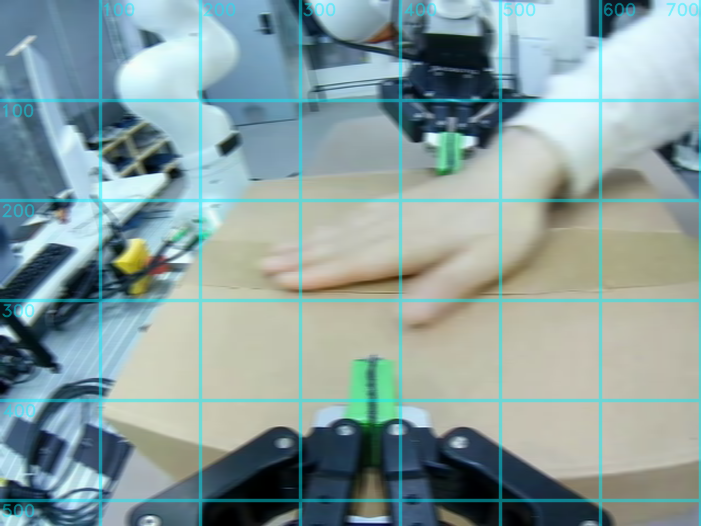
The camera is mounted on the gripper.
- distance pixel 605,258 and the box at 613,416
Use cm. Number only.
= 10.3
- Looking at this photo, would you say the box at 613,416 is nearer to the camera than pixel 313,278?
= Yes.
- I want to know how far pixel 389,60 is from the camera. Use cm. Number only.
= 347.9
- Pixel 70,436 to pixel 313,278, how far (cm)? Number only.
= 51.0
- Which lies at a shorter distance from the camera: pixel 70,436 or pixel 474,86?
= pixel 474,86
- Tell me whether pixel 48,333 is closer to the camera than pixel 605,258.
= No.
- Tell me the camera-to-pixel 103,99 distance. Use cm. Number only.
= 252.0
